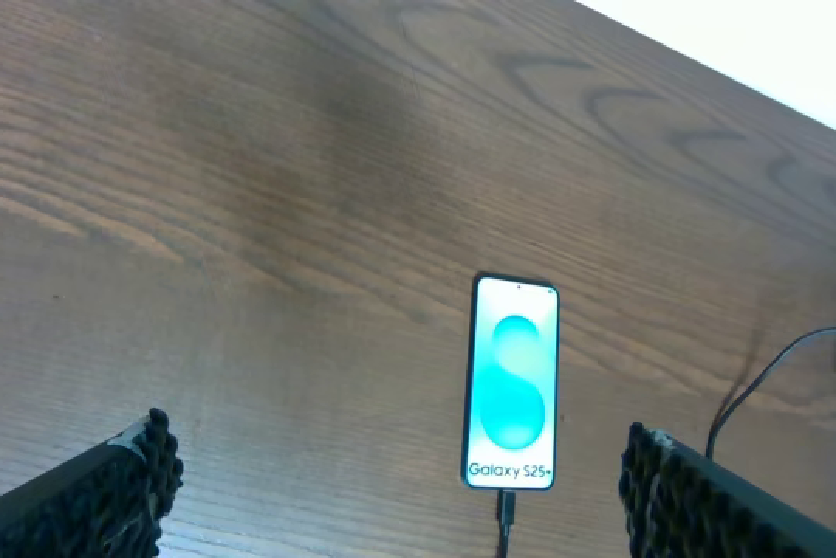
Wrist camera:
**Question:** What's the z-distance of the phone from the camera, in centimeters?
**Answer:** 38.4 cm

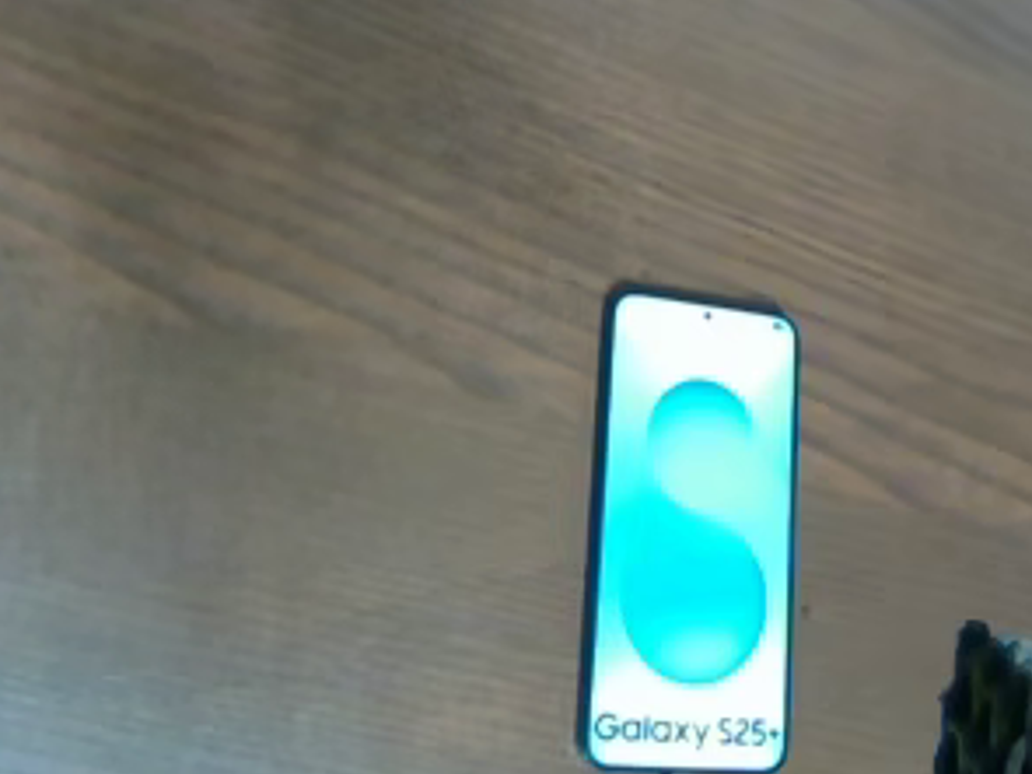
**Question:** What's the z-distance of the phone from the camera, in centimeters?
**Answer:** 38.5 cm

